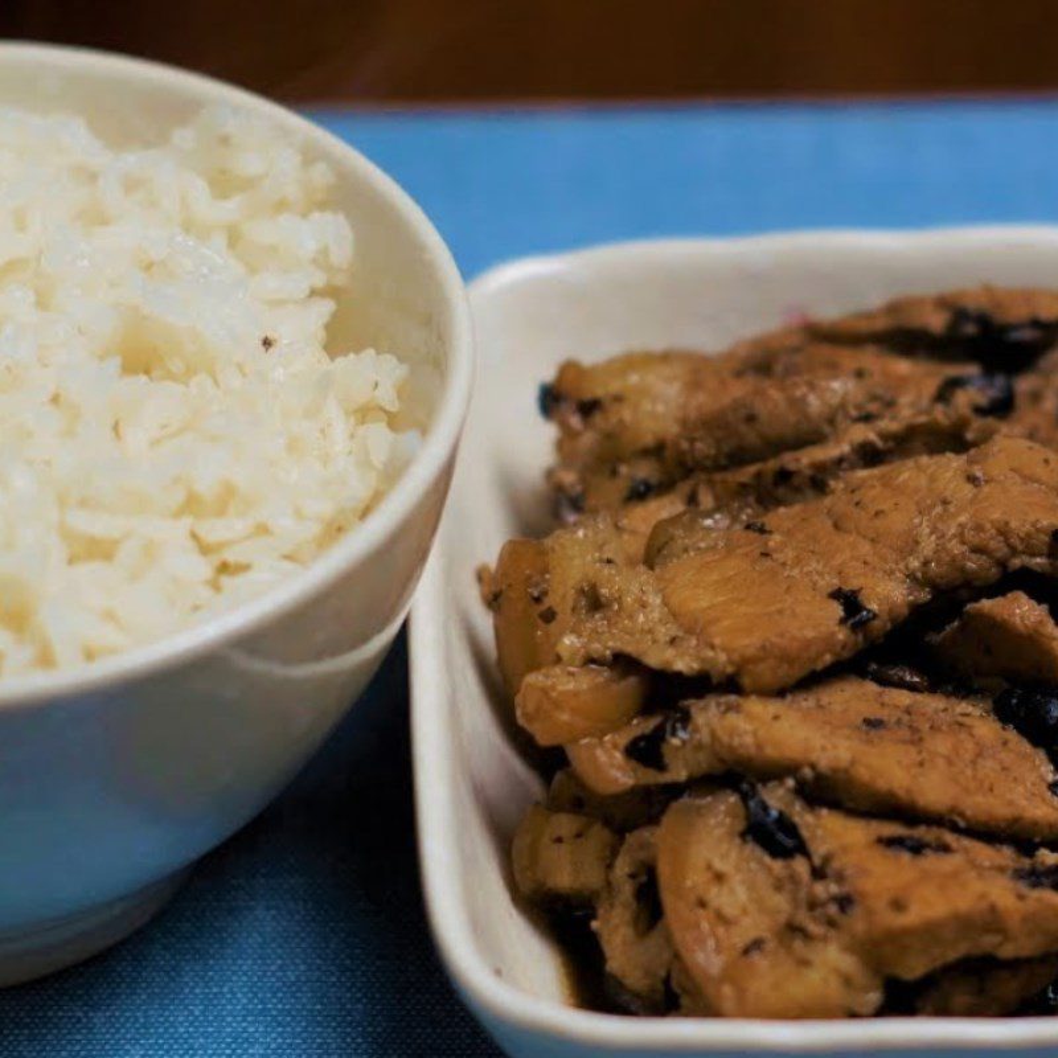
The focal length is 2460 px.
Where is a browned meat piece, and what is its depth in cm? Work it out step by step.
Position in the image: (728, 411)
Endpoints: (561, 439), (974, 372)
Span in the image = √((974 - 561)² + (439 - 372)²) = 418 px
Real span ≈ 5.5 cm
Depth = focal length × real span / span in the image = 2460 × 5.5 / 418 = 32.4 cm
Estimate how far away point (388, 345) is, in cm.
29.9
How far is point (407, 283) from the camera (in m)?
0.30
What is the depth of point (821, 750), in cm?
25.9
